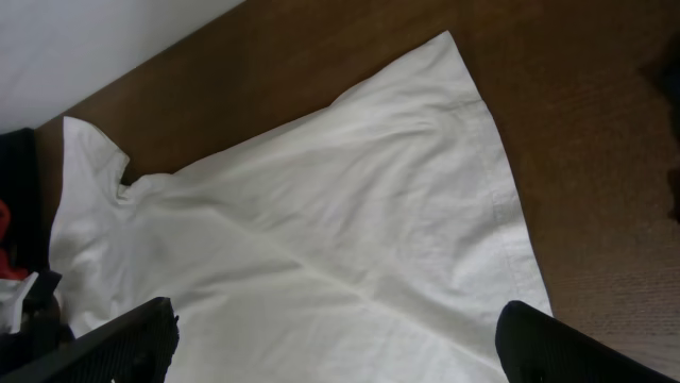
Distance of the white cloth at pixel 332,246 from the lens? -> Maybe 33.8 centimetres.
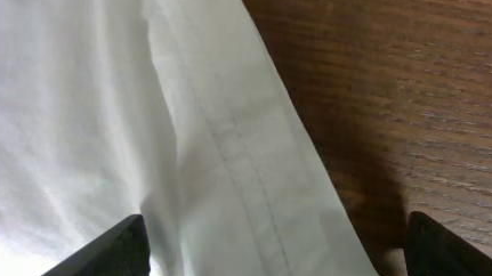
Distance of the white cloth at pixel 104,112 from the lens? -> Maybe 10.1 centimetres.
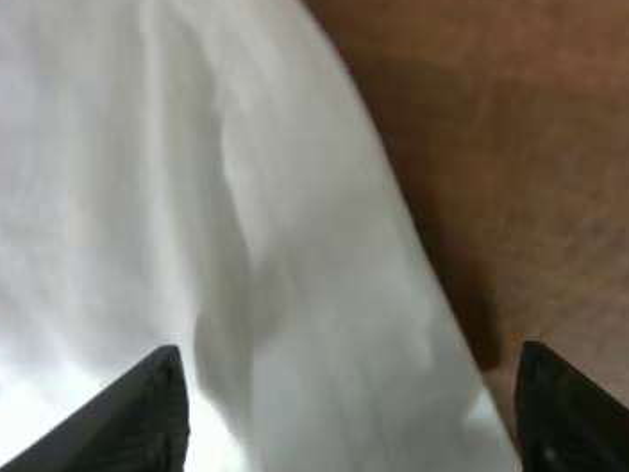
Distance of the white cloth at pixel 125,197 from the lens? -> Maybe 10.9 centimetres.
